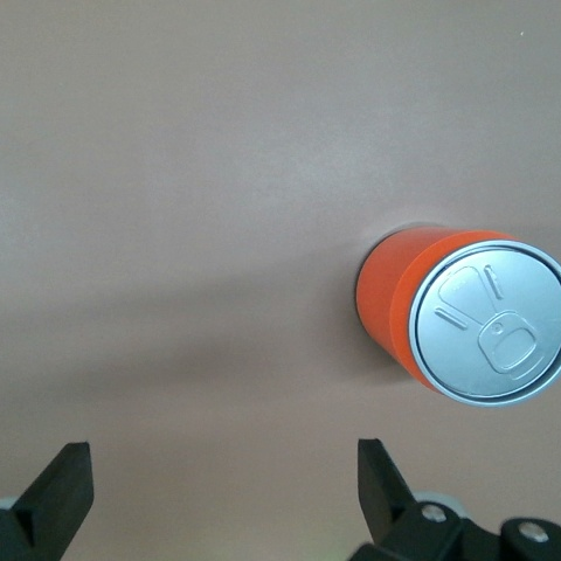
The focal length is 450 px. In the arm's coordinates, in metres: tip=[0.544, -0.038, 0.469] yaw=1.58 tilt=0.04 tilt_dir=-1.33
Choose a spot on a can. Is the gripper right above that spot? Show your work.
Can: at (471, 309)
Spot straight below the gripper: (257, 282)
Offset right in the image: about 0.211 m
Offset up in the image: about -0.004 m
Image right, in the arm's axes = (cos(yaw), sin(yaw)) = (cos(1.58), sin(1.58)) = (-0.009, 1.000)
Image up, in the arm's axes = (-sin(yaw), cos(yaw)) = (-1.000, -0.009)
Move = offset right * image right + offset up * image up = 0.211 * (-0.009, 1.000) + (-0.004) * (-1.000, -0.009) = (0.002, 0.211) m
Target = tip + move = (0.544, -0.038) + (0.002, 0.211) = (0.546, 0.173) m
Length of the move = sqrt(0.002^2 + 0.211^2) = 0.211 m
Lined up (within 0.02 m)? 0.211 >= 0.02, so no
